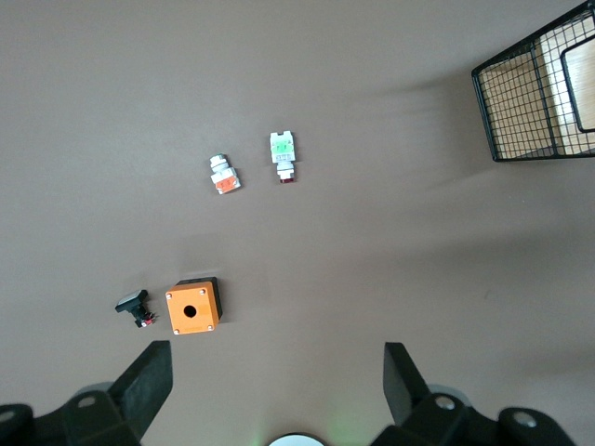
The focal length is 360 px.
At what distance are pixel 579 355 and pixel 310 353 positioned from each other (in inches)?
19.74

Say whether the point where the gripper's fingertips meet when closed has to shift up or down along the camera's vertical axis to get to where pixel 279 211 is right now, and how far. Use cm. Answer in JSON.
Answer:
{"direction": "up", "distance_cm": 9.0}

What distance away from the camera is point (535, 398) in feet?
2.236

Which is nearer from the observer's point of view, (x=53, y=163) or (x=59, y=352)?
(x=53, y=163)

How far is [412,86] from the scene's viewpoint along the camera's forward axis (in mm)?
597

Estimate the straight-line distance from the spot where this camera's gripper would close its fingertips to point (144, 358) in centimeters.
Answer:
5.9

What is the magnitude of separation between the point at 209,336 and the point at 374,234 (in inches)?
14.15

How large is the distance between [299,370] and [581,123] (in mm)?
576

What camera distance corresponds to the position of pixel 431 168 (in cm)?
61.7

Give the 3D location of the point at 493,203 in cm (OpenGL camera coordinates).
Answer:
(33.6, 4.2, -62.4)

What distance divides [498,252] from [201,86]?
0.592 meters

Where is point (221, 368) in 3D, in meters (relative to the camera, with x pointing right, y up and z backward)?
(-0.150, -0.270, -0.686)

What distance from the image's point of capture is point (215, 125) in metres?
0.614

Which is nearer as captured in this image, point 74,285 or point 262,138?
point 262,138

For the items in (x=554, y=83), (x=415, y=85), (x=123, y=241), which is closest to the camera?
(x=554, y=83)

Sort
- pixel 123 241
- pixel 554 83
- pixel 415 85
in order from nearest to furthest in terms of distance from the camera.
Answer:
pixel 554 83, pixel 415 85, pixel 123 241

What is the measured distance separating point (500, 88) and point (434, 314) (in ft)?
1.291

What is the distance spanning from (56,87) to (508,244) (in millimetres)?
830

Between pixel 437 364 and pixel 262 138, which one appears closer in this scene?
pixel 262 138

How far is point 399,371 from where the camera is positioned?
0.419 ft

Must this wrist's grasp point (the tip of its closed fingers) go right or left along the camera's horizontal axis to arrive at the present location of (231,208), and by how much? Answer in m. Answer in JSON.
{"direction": "left", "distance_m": 0.110}

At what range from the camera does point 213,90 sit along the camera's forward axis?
0.605 meters

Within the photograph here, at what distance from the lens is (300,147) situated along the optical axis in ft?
2.023

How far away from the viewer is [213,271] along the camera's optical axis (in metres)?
0.655

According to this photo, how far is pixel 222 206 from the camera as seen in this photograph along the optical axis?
2.086 feet

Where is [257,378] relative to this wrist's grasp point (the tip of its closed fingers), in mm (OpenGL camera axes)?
(-71, -228, -523)

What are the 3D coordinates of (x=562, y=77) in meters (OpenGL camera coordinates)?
(0.305, 0.174, -0.415)
